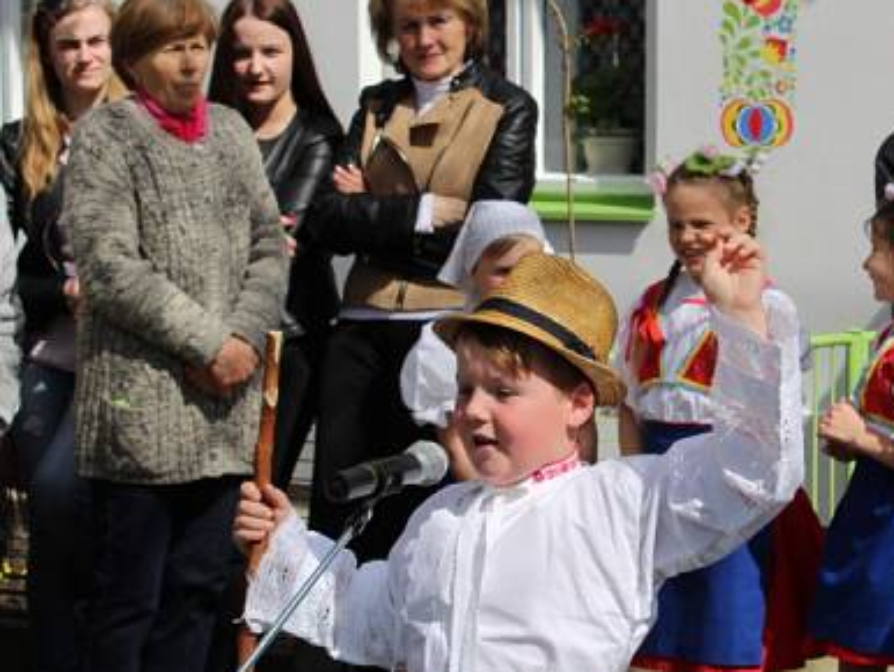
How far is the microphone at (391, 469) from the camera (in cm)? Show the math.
Edges: (332, 487), (448, 458)
Actual size across the view ≈ 17.0 cm
Size in pixels = sqrt((448 - 332)^2 + (487 - 458)^2) = 120 px
Focal length ≈ 3090 px
Depth = focal length * actual size / size in pixels = 3090 * 17.0 / 120 = 437.8 cm
